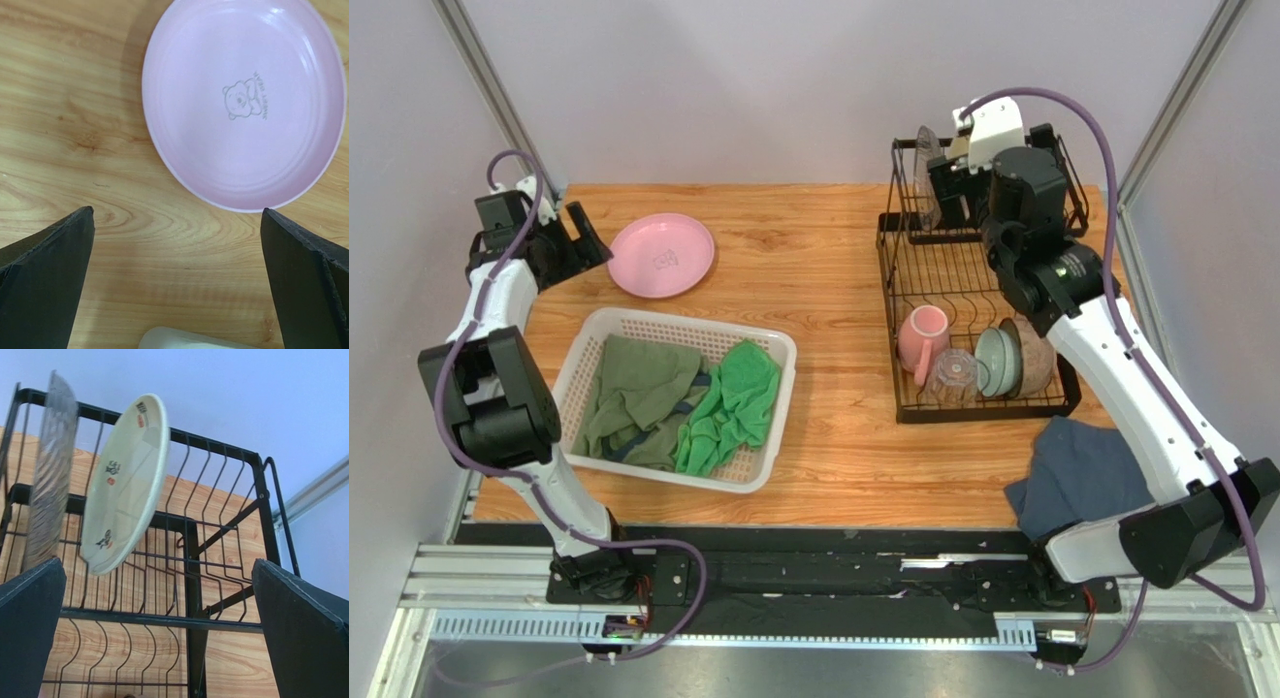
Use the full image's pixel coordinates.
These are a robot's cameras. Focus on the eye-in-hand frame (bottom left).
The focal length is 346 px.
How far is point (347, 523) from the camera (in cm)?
58.6
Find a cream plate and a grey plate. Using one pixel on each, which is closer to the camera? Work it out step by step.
Cream plate: at (126, 485), depth ~ 28.7 cm
Grey plate: at (51, 472), depth ~ 20.2 cm
Compare the depths: 20.2 < 28.7
Answer: grey plate
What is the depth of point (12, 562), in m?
0.487
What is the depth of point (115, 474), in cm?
31.6
